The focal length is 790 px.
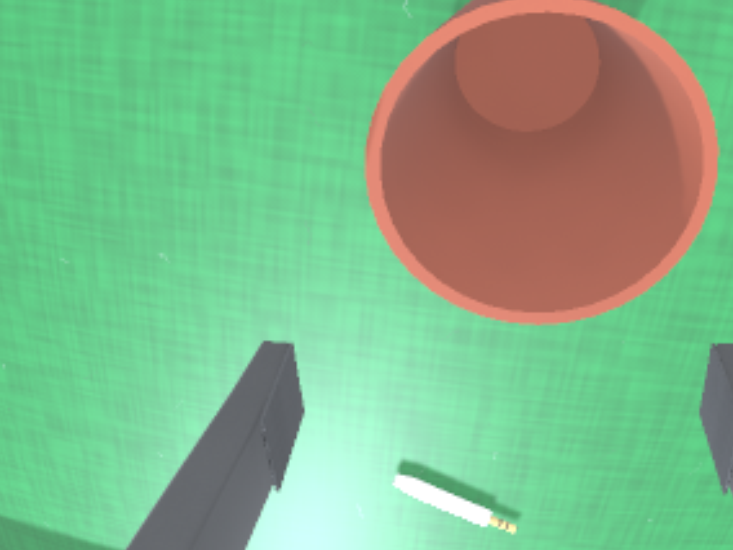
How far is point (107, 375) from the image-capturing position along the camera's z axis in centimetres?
30.9

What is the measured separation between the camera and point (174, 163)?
0.842ft

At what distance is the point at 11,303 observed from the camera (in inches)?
11.79

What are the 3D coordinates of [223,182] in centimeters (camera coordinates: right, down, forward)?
(-4.7, -3.0, 25.7)

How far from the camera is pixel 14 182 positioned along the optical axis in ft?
0.889

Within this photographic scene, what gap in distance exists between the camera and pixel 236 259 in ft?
0.890

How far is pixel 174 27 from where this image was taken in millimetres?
233

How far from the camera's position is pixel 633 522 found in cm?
31.0

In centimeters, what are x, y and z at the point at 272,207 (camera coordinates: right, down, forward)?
(-3.1, -2.2, 25.9)

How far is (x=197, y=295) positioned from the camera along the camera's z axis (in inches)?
11.09

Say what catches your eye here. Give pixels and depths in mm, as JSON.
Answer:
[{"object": "plug", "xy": [450, 502], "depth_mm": 307}, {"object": "cup", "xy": [540, 156], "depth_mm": 215}]
